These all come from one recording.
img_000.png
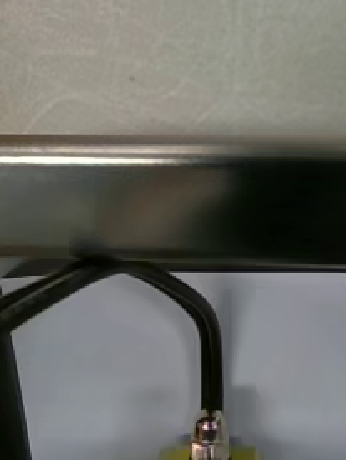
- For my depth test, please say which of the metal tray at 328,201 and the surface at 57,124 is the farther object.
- the surface at 57,124
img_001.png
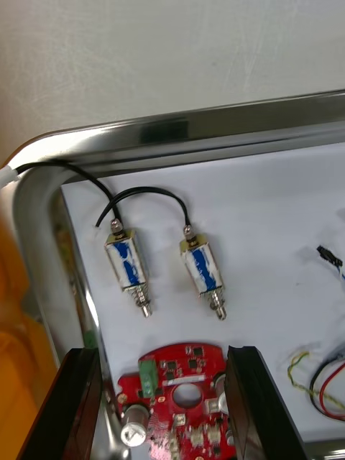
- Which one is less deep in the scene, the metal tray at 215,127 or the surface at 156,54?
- the metal tray at 215,127
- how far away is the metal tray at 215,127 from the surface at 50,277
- 10.9 cm
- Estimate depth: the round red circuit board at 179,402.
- 18.4 cm
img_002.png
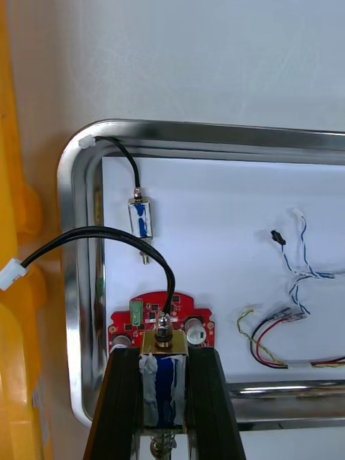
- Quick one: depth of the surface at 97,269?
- 22.2 cm
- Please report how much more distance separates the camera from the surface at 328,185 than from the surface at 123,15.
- 4.3 cm
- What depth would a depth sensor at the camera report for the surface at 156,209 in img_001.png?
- 15.4 cm
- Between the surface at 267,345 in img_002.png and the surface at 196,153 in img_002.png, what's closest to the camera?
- the surface at 196,153 in img_002.png
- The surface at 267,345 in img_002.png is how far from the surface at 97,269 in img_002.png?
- 17.2 cm
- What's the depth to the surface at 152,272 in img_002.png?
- 23.2 cm
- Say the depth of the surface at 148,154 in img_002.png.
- 20.5 cm
